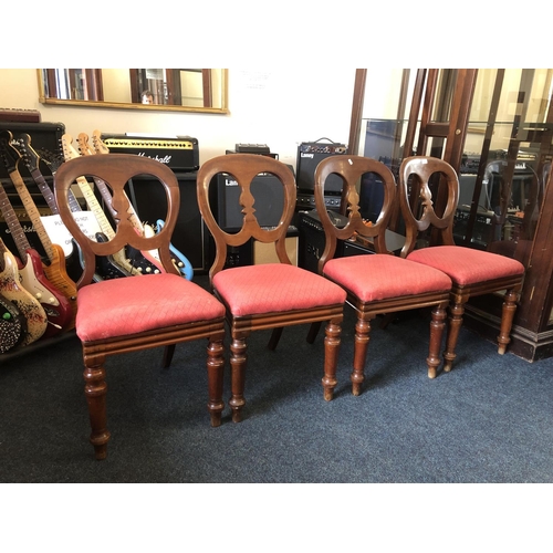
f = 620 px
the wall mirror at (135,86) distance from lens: 3.45 metres
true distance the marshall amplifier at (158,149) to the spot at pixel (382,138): 1.24 metres
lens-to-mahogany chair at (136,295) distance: 2.18 metres
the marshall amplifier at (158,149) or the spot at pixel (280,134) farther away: The spot at pixel (280,134)
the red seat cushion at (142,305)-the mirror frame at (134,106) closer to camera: The red seat cushion
